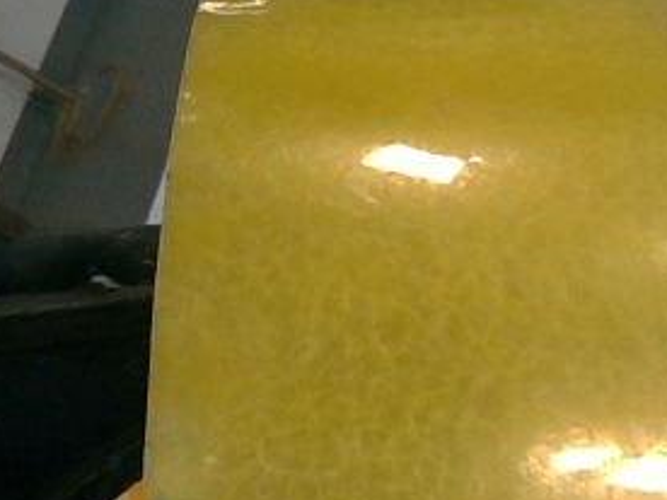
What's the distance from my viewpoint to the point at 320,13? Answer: Approximately 0.080 m.
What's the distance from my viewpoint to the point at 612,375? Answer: Approximately 0.065 m.
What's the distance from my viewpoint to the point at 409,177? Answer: Approximately 0.069 m.
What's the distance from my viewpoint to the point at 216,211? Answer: Approximately 0.068 m.
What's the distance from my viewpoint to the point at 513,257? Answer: Approximately 0.067 m.
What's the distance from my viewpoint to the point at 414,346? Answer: Approximately 0.065 m.
